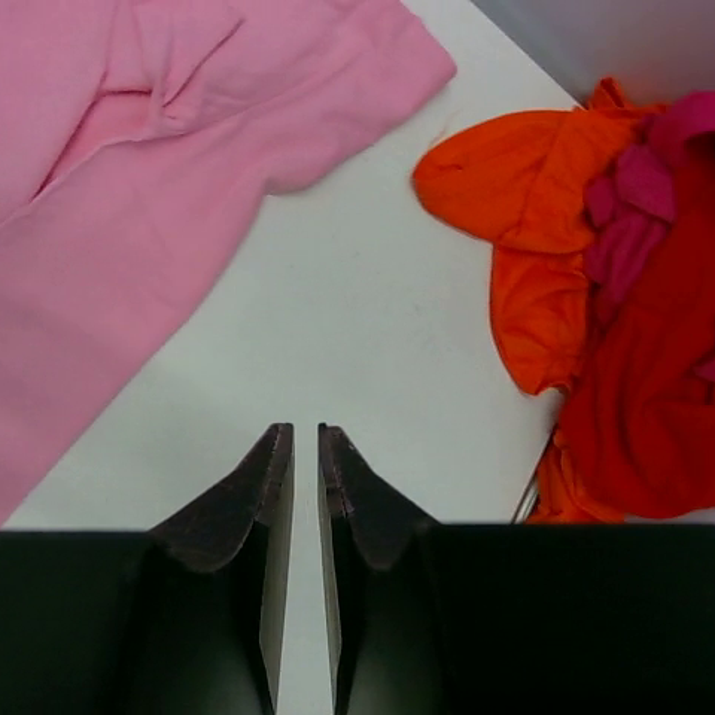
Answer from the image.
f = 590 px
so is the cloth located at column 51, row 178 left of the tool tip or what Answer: Yep.
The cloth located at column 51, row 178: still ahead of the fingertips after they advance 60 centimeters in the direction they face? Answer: Nope.
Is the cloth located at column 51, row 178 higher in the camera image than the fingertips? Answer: Yep.
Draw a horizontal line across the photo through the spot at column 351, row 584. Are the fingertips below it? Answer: Nope.
